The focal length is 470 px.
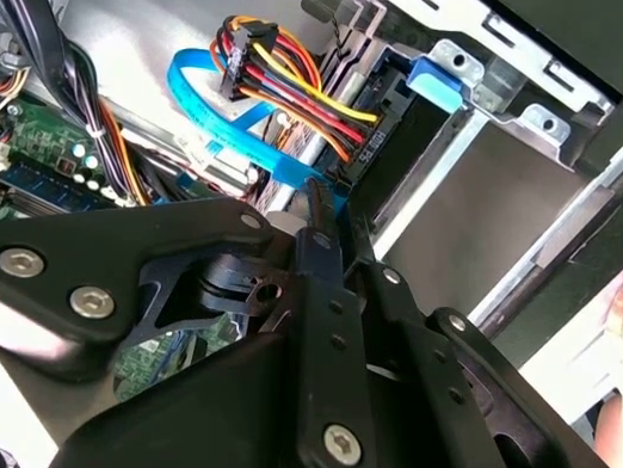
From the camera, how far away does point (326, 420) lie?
0.222 feet

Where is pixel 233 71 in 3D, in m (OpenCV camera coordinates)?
(-0.024, -0.051, 0.148)

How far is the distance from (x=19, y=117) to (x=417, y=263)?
0.824ft

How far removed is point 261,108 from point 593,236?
0.524ft

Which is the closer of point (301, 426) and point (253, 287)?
point (301, 426)

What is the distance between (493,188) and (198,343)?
21.0 centimetres

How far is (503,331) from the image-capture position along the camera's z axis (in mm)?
164

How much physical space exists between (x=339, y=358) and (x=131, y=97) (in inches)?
10.32

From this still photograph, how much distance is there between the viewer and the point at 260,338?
0.297 ft

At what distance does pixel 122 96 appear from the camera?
0.952ft

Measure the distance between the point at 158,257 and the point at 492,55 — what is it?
0.366 feet

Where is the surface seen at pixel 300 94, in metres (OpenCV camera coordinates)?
(-0.004, -0.042, 0.144)

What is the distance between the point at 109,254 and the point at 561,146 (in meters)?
0.14

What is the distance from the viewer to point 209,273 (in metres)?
0.11

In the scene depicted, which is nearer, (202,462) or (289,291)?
(202,462)

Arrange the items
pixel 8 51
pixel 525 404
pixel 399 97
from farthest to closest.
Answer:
pixel 8 51, pixel 399 97, pixel 525 404

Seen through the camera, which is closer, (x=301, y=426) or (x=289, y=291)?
(x=301, y=426)

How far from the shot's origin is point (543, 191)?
19.1 centimetres

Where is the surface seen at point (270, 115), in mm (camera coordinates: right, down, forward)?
(-24, -67, 270)

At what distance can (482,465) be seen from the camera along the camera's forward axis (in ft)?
0.24

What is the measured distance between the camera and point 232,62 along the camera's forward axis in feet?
0.48

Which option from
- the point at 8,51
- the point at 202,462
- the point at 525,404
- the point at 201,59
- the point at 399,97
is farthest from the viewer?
the point at 8,51

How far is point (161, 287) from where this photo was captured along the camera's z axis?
0.10 m
